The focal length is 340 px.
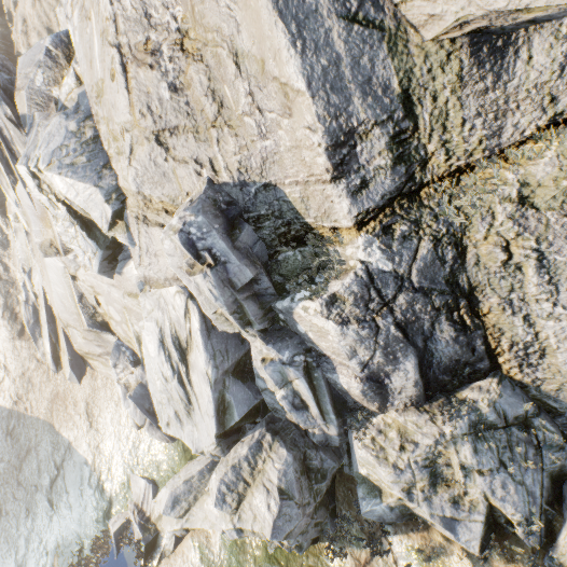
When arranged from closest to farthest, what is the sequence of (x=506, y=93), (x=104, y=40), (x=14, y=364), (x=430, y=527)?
(x=506, y=93) < (x=104, y=40) < (x=430, y=527) < (x=14, y=364)

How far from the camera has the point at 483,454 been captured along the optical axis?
8153mm

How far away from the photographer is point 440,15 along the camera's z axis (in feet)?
16.6

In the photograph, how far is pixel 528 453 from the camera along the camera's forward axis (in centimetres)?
814

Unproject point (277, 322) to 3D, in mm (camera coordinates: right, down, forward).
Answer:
(-200, 1113, 10189)

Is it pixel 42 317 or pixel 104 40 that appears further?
pixel 42 317

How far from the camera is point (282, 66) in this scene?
6028mm

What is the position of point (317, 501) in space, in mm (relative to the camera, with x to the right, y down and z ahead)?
(907, 6016, 10110)

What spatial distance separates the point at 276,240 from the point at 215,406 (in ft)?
18.4

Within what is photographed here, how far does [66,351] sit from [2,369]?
702cm

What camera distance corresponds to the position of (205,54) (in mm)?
7242

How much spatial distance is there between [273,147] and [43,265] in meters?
16.1

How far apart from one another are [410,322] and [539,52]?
5352 mm

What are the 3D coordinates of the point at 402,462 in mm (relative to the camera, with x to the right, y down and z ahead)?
(2773, 4184, 8615)

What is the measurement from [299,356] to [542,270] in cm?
584

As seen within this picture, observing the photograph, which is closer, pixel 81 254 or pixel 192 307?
pixel 192 307

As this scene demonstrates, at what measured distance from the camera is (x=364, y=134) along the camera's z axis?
252 inches

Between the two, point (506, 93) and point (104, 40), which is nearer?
point (506, 93)

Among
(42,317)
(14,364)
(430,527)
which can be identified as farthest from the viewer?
(14,364)

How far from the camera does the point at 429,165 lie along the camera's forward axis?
6.64m

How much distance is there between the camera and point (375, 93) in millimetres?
6076

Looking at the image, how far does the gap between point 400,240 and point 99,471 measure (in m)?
19.2

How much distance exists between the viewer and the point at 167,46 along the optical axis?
24.9 feet
